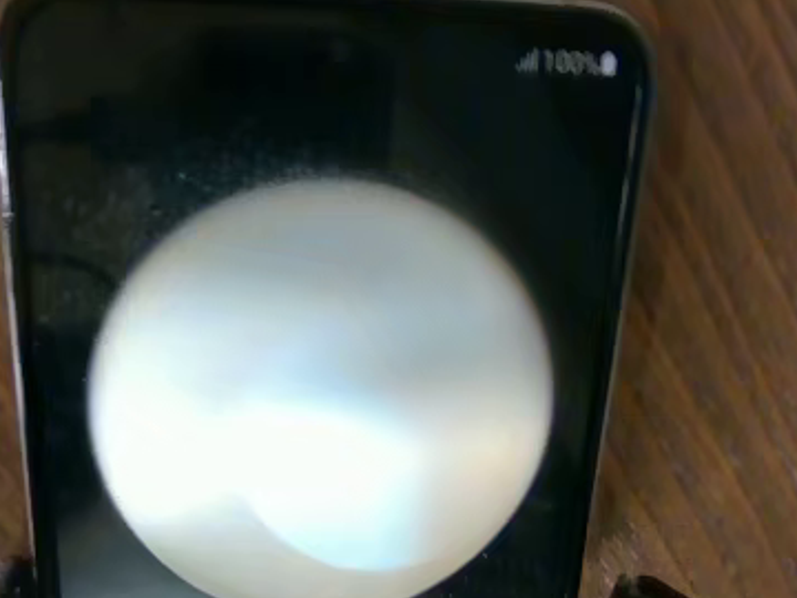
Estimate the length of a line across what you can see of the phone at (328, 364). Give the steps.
Real span ≈ 7.7 cm
Opposite edges: (17, 361), (613, 368)
Apparent span = sqrt((613 - 17)^2 + (368 - 361)^2) = 596 px
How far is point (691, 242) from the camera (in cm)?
9.9
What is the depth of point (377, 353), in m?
0.083
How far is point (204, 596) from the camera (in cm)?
9.5
